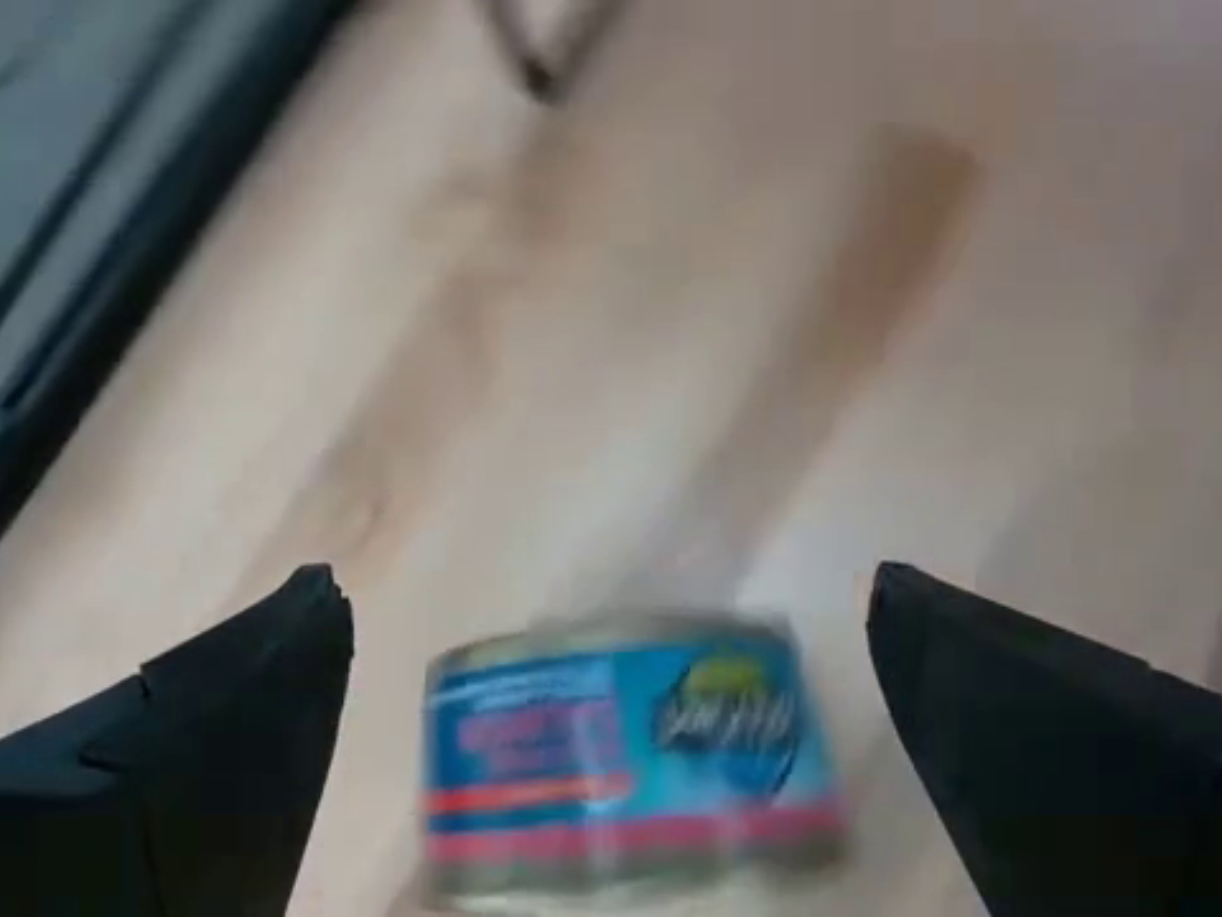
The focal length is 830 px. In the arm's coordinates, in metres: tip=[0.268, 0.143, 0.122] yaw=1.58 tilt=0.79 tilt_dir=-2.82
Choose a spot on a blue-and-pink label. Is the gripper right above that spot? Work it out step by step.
Blue-and-pink label: pixel (642, 747)
Going straight down, the gripper lands at: (662, 659)
Offset right in the image ≈ -0.004 m
Offset up in the image ≈ -0.015 m
Image right, in the arm's axes = (cos(yaw), sin(yaw)) = (cos(1.58), sin(1.58)) = (-0.009, 1.000)
Image up, in the arm's axes = (-sin(yaw), cos(yaw)) = (-1.000, -0.009)
Move = offset right · image right + offset up · image up = -0.004 · (-0.009, 1.000) + (-0.015) · (-1.000, -0.009) = (0.015, -0.004) m
New position = tip + move = (0.268, 0.143) + (0.015, -0.004) = (0.283, 0.139) m
Distance to move = √(0.015² + (-0.004)²) = 0.016 m
Lined up (within 0.02 m)? 0.016 < 0.02, so yes
